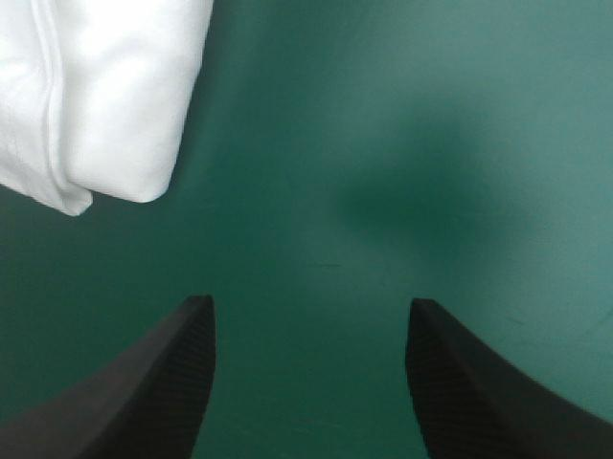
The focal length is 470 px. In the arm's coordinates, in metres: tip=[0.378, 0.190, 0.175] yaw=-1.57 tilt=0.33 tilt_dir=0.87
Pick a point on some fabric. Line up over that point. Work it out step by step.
Fabric: pixel (99, 74)
Spot straight below the gripper: (360, 252)
Error right in the image ≈ -0.097 m
Error up in the image ≈ 0.071 m
Image right, in the arm's axes = (cos(yaw), sin(yaw)) = (cos(-1.57), sin(-1.57)) = (0.001, -1.000)
Image up, in the arm's axes = (-sin(yaw), cos(yaw)) = (1.000, 0.001)
Move = error right · image right + error up · image up = -0.097 · (0.001, -1.000) + 0.071 · (1.000, 0.001) = (0.071, 0.097) m
New position = tip + move = (0.378, 0.190) + (0.071, 0.097) = (0.449, 0.287) m
Length of the move = √(0.071² + 0.097²) = 0.120 m
Lined up already (within 0.02 m)? 0.120 ≥ 0.02, so no
